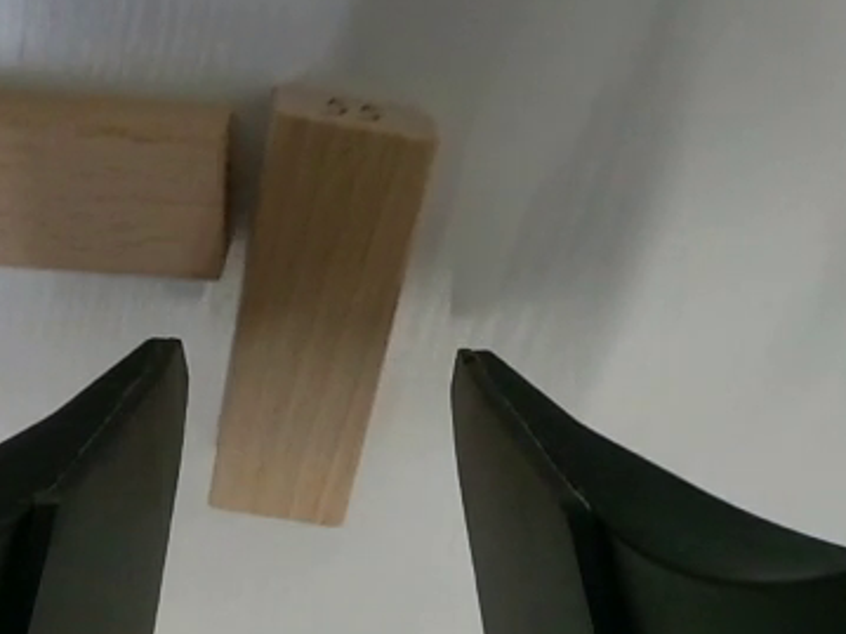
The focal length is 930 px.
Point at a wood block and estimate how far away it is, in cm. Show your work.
Position in the image: (345, 161)
Edges: (243, 294), (392, 322)
Span in pixels = √((392 − 243)² + (322 − 294)²) = 152 px
True span ≈ 2.4 cm
Distance from the camera = focal length × true span ÷ span in pixels = 930 × 2.4 ÷ 152 = 14.7 cm
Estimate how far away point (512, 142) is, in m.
0.146
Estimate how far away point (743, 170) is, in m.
0.147
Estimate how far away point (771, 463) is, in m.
0.172
